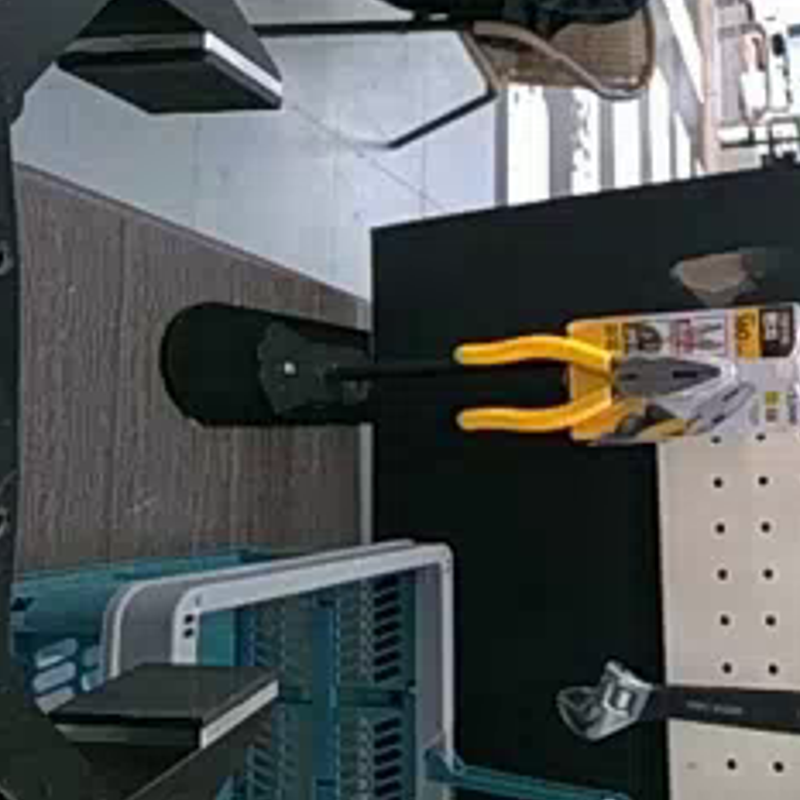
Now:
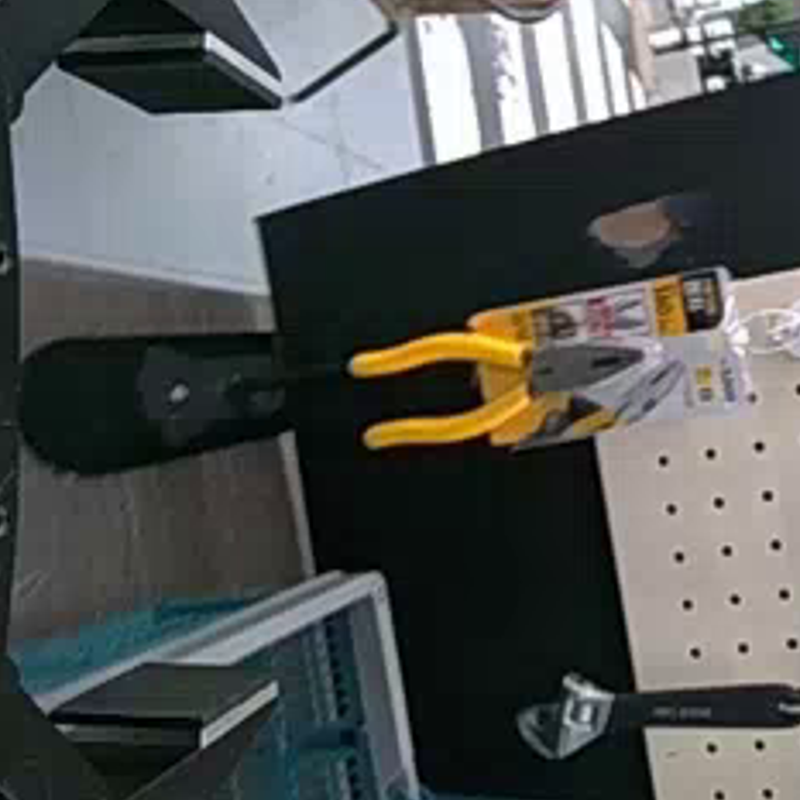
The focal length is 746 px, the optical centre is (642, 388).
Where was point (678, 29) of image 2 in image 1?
[746, 127]
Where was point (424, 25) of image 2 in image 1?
[514, 96]
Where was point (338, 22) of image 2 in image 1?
[441, 82]
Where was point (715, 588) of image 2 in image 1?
[753, 608]
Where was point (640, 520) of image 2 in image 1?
[689, 534]
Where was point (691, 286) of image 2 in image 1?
[769, 318]
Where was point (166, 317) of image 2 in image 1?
[287, 301]
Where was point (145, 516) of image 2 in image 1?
[244, 471]
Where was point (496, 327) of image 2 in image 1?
[590, 335]
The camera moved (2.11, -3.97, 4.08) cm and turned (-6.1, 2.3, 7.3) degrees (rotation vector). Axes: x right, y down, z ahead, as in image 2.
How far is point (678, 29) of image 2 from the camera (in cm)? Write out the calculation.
In image 1: (746, 127)
Lens distortion: small
With the camera's turn undone = (746, 127) rotated by (6.1, -2.3, -7.3) degrees = (679, 26)
Disparity in y = 26 - 29 = -3 px, too small to triangulate
Depth by eye: about 662.3 cm
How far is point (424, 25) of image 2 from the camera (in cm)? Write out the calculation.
In image 1: (514, 96)
Lens distortion: small
With the camera's turn undone = (514, 96) rotated by (6.1, -2.3, -7.3) degrees = (432, 19)
Disparity in x = 432 - 424 = 8 px, too small to triangulate
Depth by eye: about 279.9 cm
